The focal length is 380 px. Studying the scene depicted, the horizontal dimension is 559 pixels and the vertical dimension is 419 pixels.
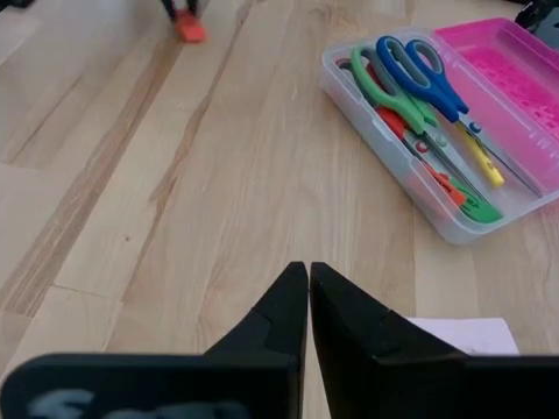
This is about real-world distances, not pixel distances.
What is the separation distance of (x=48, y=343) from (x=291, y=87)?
0.288m

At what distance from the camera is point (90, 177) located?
27.5 centimetres

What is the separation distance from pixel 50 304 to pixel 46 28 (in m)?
0.288

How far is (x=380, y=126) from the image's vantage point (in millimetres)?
300

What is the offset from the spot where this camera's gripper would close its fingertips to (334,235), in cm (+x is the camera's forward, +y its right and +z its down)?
(17.0, 3.3, 0.0)

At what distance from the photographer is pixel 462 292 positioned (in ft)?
0.884

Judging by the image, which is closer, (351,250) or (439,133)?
(351,250)

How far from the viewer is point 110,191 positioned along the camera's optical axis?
0.271 m

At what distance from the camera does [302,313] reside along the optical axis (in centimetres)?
7.3

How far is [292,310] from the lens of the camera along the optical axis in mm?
74

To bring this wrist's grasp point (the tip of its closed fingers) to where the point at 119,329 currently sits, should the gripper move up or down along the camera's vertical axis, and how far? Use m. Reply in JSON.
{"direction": "down", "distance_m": 0.052}

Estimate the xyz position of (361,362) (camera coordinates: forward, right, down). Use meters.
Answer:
(0.063, 0.014, 0.026)

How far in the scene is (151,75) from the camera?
34.6 cm

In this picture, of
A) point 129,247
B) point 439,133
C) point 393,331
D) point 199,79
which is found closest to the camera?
point 393,331

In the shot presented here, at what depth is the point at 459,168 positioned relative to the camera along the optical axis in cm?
31.6

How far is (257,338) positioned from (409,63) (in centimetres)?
34.2

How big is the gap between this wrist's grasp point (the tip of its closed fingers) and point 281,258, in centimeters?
15.3

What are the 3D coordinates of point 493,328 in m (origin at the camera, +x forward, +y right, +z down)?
(0.247, 0.139, 0.078)

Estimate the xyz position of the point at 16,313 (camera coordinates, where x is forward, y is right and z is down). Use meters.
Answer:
(0.215, -0.155, 0.061)

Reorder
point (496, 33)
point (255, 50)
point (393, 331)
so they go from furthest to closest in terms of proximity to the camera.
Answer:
point (496, 33), point (255, 50), point (393, 331)

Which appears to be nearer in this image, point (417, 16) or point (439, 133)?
point (439, 133)

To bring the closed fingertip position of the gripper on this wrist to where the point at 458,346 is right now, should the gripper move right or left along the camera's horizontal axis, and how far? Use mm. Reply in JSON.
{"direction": "right", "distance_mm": 104}

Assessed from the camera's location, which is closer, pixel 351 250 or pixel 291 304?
pixel 291 304

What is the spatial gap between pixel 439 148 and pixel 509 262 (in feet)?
0.343

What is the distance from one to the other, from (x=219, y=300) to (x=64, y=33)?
313 millimetres

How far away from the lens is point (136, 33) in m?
0.378

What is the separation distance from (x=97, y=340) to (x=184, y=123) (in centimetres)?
18.3
